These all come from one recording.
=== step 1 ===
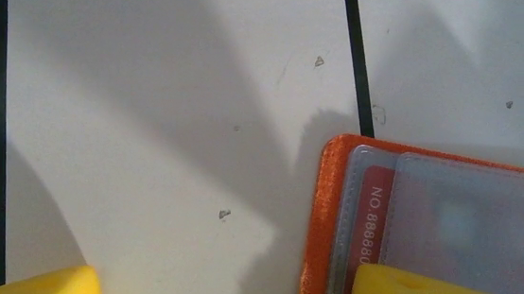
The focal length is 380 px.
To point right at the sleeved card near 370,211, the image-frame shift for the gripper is up.
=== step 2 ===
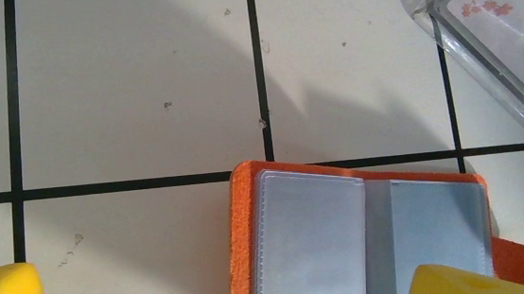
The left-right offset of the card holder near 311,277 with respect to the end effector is 3.3 cm to the right.
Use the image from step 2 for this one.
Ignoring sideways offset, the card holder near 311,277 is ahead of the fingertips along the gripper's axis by 3.5 cm.
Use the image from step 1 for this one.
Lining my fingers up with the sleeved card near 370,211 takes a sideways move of 3.9 cm to the right.
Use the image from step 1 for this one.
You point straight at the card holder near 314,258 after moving 2.3 cm to the right and 0.3 cm up.
